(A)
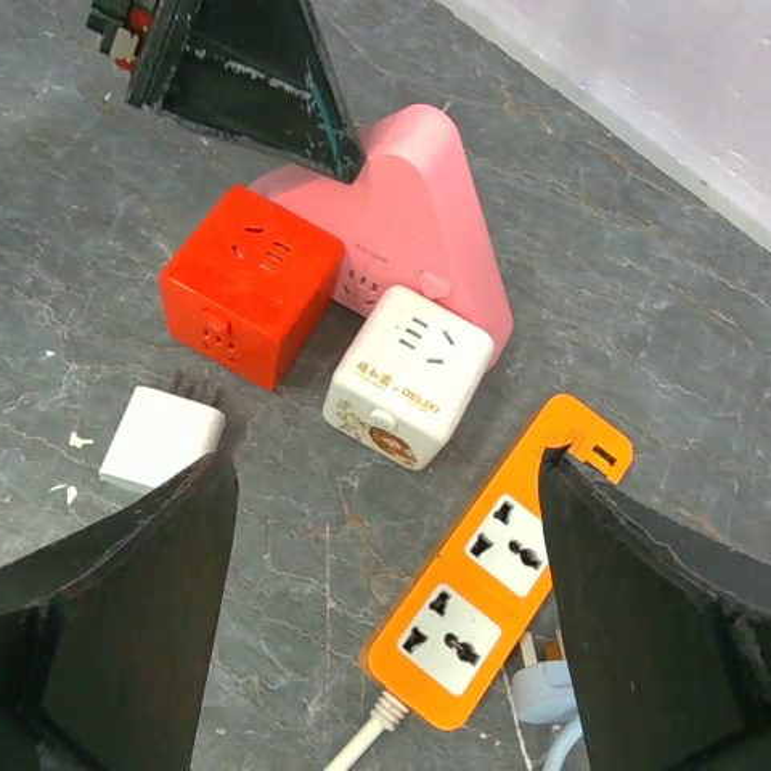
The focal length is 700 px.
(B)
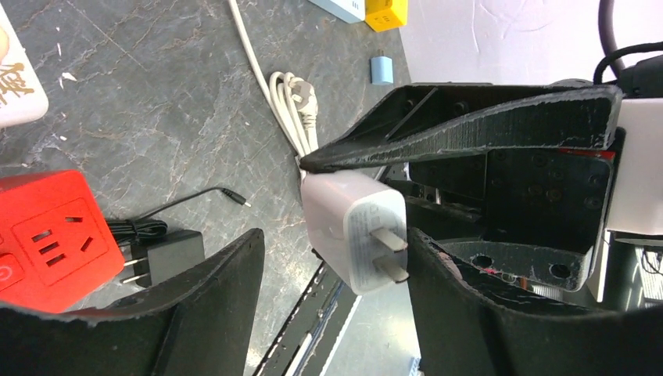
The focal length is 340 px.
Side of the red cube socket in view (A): left.
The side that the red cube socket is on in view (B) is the left.
